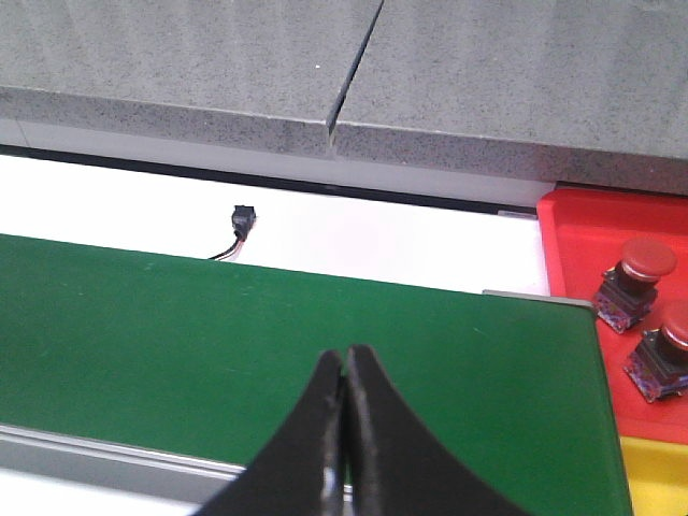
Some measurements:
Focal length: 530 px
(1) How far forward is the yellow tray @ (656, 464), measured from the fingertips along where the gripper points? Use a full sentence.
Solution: The yellow tray lies ahead of the gripper tips, along the gripper axis, by 17.7 cm.
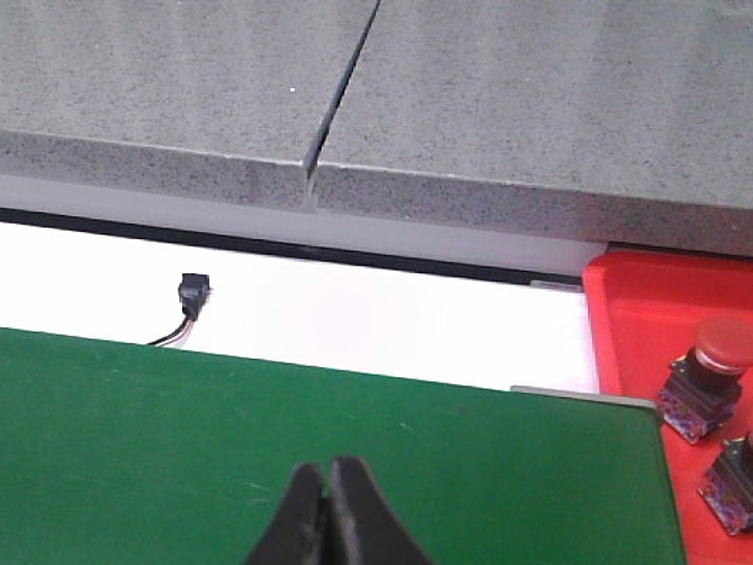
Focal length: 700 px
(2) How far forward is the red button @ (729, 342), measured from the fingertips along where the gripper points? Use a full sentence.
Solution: The red button @ (729, 342) lies ahead of the gripper tips, along the gripper axis, by 27.0 cm.
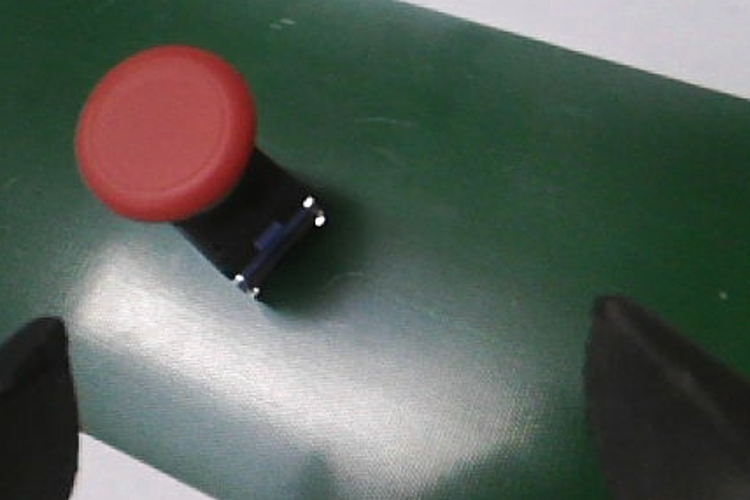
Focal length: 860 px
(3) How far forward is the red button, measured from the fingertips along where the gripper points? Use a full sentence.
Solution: The red button lies ahead of the gripper tips, along the gripper axis, by 5.3 cm.
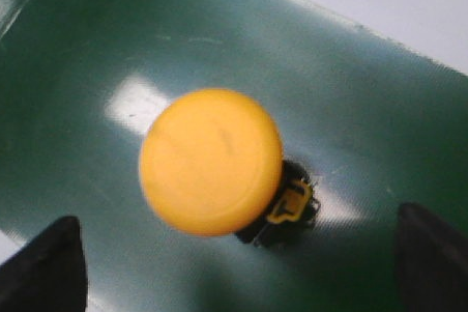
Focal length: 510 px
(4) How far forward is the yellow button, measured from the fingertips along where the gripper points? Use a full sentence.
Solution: The yellow button lies ahead of the gripper tips, along the gripper axis, by 1.8 cm.
